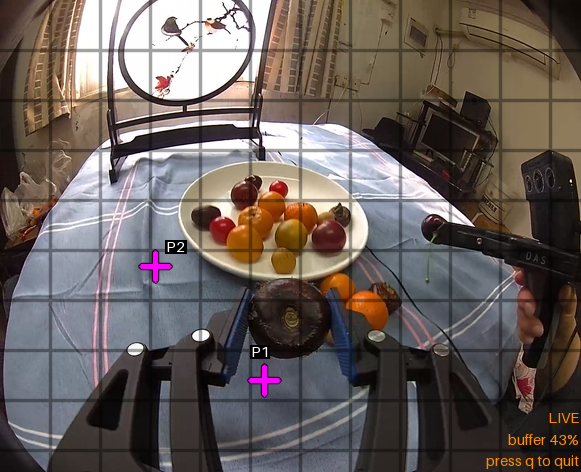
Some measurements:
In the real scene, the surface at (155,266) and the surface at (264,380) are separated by 165 millimeters, point to point.
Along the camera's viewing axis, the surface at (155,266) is 216 millimeters out.
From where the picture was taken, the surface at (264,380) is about 160 millimeters away.
